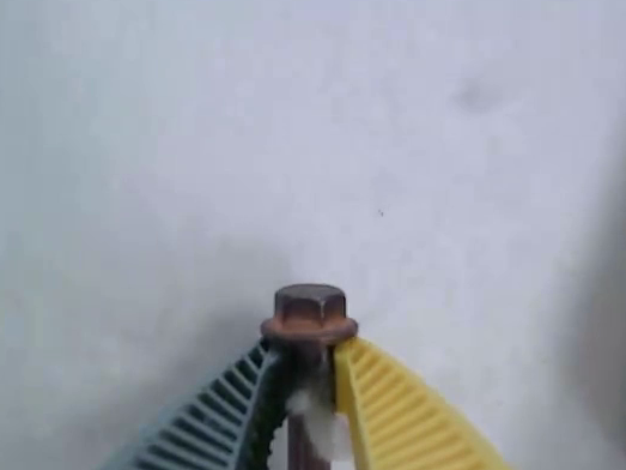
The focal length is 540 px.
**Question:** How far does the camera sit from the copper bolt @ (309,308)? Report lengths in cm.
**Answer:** 11.9 centimetres

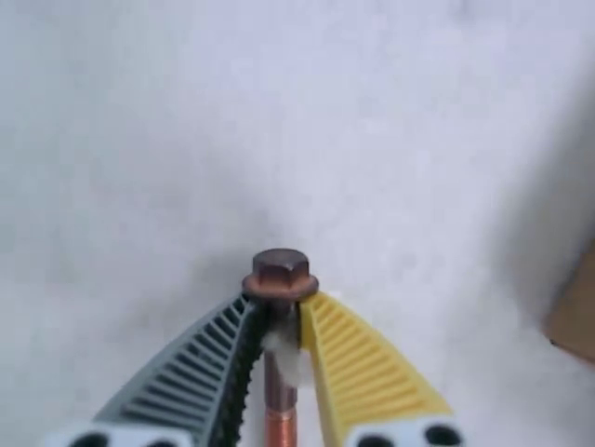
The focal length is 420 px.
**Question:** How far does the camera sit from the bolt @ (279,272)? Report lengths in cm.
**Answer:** 11.9 centimetres

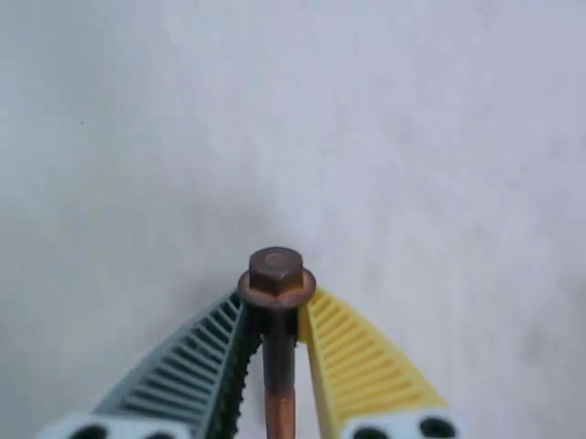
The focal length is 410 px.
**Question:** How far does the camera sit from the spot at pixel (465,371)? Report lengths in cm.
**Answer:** 14.7 centimetres

